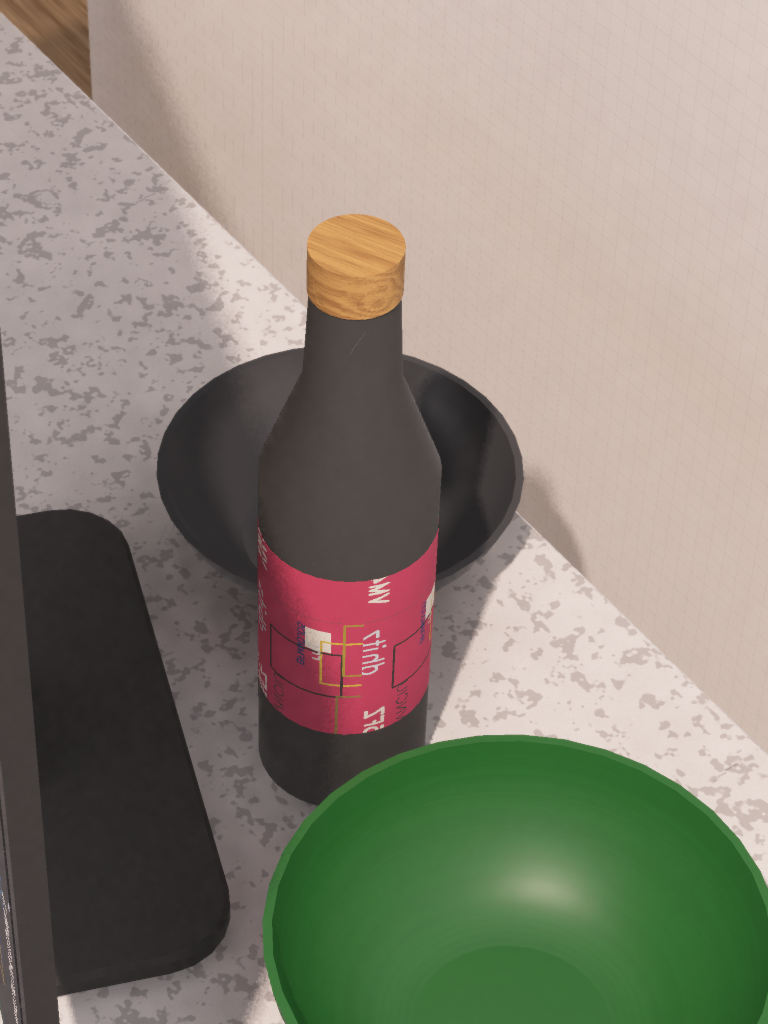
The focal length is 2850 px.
> Could you estimate how far the bottle at 346,529 is from the camera? I need it in inches. Reply in plain English.
Maybe 35.7 inches.
> the point at 752,1011 further from lens than the point at 767,145
Answer yes or no.
No
> How far off is the point at 532,503 from the point at 494,391? I need it in inches. Reply in plain English.
Around 2.2 inches.
> Give the 3D distance separating the point at 752,1011 and the bottle at 346,529. I need it in inches. Reply in plain English.
7.8 inches or so.
> Checking: how far is the point at 527,555 from my camera right now? I need it in inches. Reply in plain English.
I'd estimate 43.1 inches.
> Given the point at 453,518 and the point at 532,503, return the one farther from the camera. Reply in plain English.
The point at 532,503, it's more distant.
